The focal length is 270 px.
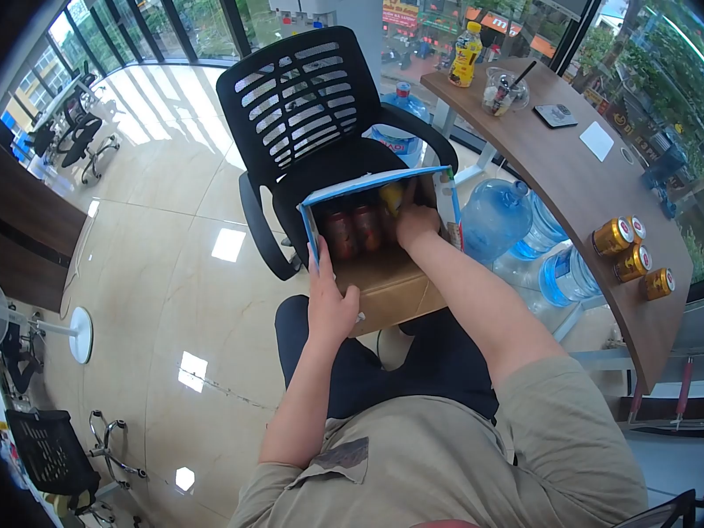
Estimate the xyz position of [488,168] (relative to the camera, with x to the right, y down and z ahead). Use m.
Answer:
(0.735, -0.523, 1.267)

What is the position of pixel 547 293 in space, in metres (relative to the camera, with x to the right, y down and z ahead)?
(0.939, 0.141, 1.051)

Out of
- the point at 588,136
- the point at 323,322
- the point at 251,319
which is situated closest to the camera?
the point at 323,322

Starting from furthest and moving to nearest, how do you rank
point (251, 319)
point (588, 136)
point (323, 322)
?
1. point (251, 319)
2. point (588, 136)
3. point (323, 322)

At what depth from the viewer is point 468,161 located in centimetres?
133.2

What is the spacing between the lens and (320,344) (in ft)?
1.263

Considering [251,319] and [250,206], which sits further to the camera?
[251,319]

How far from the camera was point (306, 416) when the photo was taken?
0.354 metres

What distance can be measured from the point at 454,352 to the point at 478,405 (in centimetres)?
13.0

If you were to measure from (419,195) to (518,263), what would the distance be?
35.52 inches

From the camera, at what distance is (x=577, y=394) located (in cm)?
16.2

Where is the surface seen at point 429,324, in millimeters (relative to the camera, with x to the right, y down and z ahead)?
(164, 129, 551)

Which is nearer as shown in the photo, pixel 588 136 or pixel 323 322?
pixel 323 322

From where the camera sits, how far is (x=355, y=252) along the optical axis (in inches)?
25.13

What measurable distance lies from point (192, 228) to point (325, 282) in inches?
50.13

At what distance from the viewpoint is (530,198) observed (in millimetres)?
860

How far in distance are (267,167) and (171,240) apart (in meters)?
0.974

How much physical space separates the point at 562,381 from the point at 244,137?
804 mm

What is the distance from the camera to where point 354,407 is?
47.5 cm

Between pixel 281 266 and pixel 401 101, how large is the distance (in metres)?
0.834

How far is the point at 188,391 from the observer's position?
1.080 m

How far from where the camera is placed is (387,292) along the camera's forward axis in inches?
18.12
